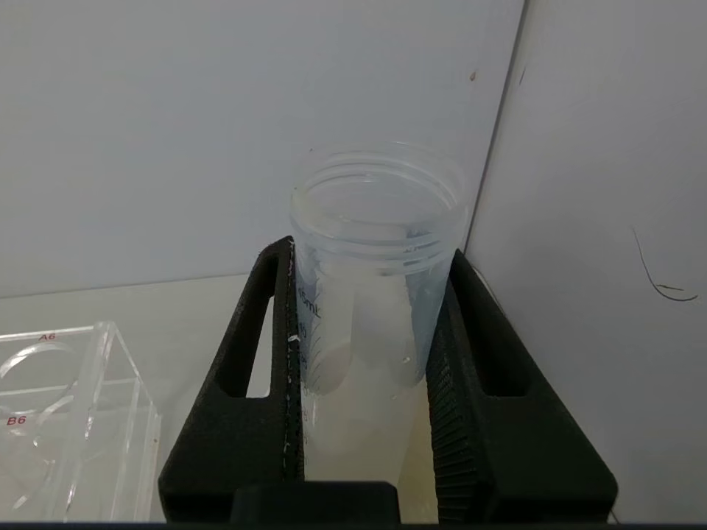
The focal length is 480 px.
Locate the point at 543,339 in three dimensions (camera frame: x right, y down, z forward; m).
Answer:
(0.098, 0.039, 0.255)

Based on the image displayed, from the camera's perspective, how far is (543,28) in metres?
0.225

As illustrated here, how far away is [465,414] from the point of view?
3.14 inches

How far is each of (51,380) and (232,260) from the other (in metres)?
0.140

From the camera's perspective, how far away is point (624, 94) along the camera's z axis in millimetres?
182

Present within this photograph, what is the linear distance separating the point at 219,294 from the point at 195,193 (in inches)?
2.73

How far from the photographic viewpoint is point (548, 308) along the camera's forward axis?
0.810 feet

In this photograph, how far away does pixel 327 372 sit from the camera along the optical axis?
0.345 feet

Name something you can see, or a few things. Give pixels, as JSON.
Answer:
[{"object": "empty clear tube", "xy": [374, 242]}]

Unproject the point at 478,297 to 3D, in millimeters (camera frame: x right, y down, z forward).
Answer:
(26, 7, 102)

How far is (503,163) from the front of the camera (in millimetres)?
274

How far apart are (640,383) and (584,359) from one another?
0.034 meters

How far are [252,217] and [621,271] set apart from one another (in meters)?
0.189

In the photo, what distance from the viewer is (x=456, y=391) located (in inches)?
3.33

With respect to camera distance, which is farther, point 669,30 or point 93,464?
point 93,464

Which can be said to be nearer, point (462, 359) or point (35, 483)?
point (462, 359)

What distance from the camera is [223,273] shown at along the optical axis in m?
0.309
